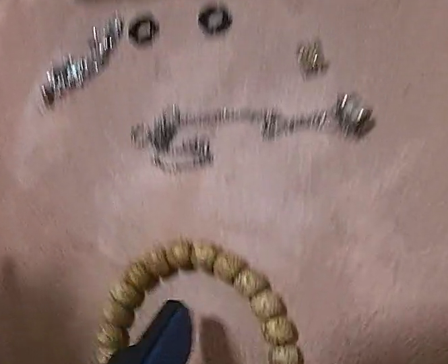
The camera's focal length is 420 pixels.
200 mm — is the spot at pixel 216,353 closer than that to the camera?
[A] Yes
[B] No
[A]
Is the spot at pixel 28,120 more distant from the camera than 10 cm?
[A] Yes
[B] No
[A]
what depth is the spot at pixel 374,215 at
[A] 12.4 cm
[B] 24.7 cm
[A]
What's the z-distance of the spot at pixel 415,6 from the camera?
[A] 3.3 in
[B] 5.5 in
[B]
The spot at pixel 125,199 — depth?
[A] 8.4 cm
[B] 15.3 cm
[B]
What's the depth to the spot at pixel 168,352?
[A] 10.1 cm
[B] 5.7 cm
[A]
